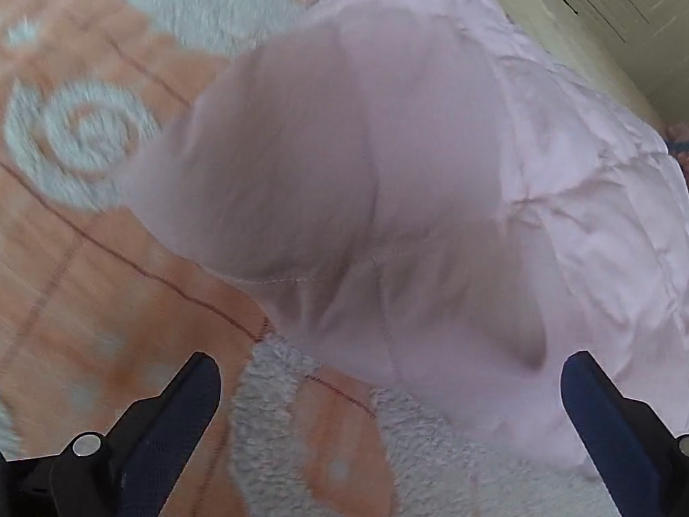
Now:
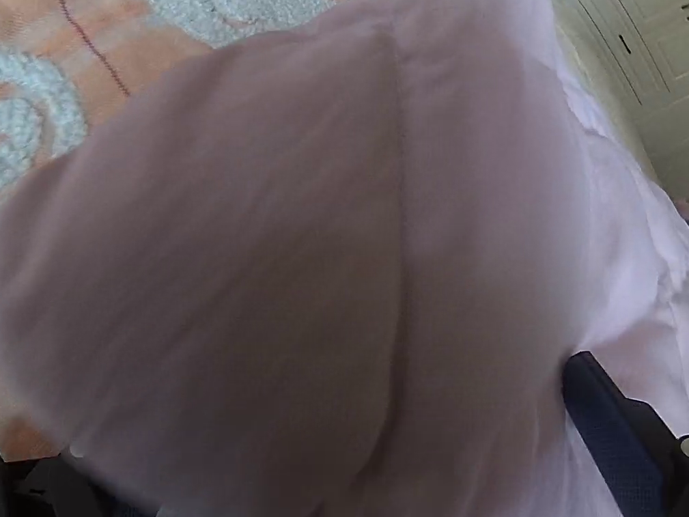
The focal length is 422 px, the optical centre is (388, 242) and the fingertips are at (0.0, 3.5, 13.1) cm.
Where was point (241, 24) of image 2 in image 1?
[245, 39]
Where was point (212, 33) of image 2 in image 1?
[226, 50]
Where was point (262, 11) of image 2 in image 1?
[258, 27]
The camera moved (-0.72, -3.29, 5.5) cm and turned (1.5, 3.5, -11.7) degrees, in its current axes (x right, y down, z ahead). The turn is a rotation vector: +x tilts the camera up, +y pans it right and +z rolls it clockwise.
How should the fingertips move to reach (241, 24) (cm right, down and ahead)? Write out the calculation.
Match in image 1: (245, 39)
Lens distortion: too large to triangulate
Estimated depth ≈ 15.2 cm
Right of the camera ≈ -6.2 cm
Down from the camera ≈ -9.1 cm
From the fingertips = (right, down, depth) - fingertips = (-6.2, -9.1, 15.2) - (0.0, 3.5, 13.1) = (-6.2, -12.6, 2.1) cm
Between the fingers? no
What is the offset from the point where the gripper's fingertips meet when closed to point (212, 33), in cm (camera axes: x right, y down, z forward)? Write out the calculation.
Match in image 1: (226, 50)
Lens distortion: too large to triangulate
Estimated depth ≈ 14.0 cm
Right of the camera ≈ -6.9 cm
Down from the camera ≈ -8.2 cm
From the fingertips = (right, down, depth) - fingertips = (-6.9, -8.2, 14.0) - (0.0, 3.5, 13.1) = (-6.9, -11.7, 0.9) cm
Between the fingers? no
